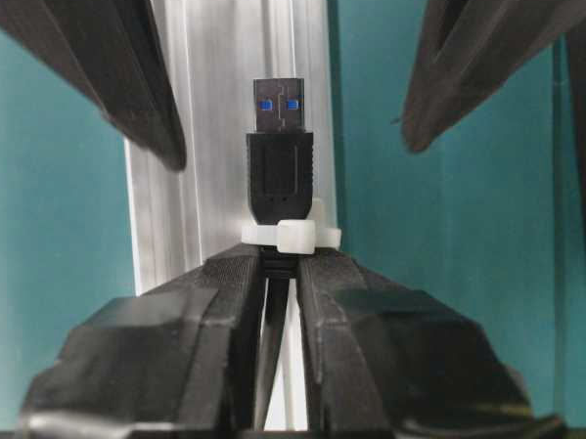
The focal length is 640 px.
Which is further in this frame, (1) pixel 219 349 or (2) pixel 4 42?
(2) pixel 4 42

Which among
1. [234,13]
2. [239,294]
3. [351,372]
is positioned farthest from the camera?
[234,13]

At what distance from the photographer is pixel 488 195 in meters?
0.22

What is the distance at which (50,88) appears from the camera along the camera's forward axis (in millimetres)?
197

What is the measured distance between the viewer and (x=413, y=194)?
0.709ft

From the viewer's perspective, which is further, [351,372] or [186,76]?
[186,76]

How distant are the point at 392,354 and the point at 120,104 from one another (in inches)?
2.18

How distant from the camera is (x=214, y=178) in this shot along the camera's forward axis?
0.623 feet

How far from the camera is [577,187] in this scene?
22.6 centimetres

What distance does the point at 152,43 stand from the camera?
3.76 inches

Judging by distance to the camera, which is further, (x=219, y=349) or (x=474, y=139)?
(x=474, y=139)

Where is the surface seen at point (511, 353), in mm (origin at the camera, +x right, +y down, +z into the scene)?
(78, 48, 226)

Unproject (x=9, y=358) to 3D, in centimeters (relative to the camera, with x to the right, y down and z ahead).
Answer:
(-9.1, 4.5, 20.2)

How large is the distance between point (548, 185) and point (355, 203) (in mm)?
69

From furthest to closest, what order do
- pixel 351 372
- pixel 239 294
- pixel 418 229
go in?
pixel 418 229
pixel 239 294
pixel 351 372

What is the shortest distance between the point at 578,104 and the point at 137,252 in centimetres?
15.6

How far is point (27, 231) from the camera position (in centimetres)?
20.0

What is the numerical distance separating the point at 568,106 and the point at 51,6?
19.3cm

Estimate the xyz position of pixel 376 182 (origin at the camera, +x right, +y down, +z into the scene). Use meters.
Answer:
(0.028, -0.012, 0.214)

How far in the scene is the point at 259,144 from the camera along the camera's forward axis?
0.14 metres

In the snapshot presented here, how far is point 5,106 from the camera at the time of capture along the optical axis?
0.20m

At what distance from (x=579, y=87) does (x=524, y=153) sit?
29 mm

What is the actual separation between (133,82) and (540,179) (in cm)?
16.9
